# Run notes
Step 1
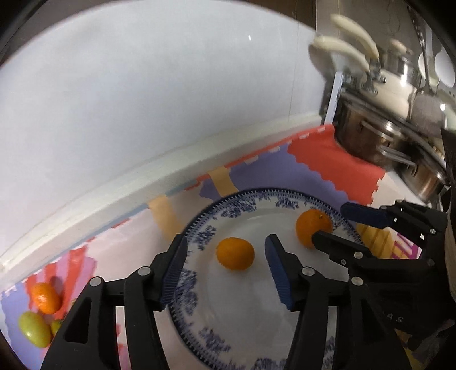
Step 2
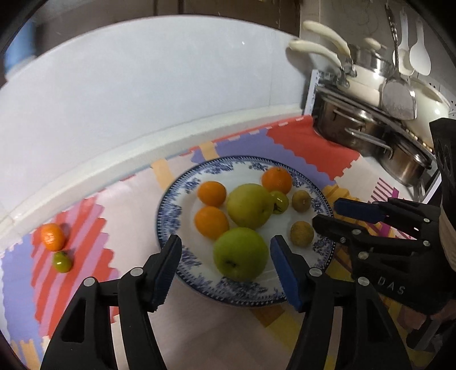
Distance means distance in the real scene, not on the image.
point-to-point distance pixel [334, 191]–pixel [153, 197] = 11.0 inches
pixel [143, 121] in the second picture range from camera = 8.9 inches
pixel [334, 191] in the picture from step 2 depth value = 9.7 inches
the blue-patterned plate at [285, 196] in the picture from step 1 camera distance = 8.4 inches
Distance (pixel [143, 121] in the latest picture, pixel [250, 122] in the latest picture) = 8.2 inches
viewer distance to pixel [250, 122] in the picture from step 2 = 13.1 inches
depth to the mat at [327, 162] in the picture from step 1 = 11.2 inches
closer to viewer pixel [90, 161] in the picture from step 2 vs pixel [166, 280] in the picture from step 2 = pixel [166, 280] in the picture from step 2
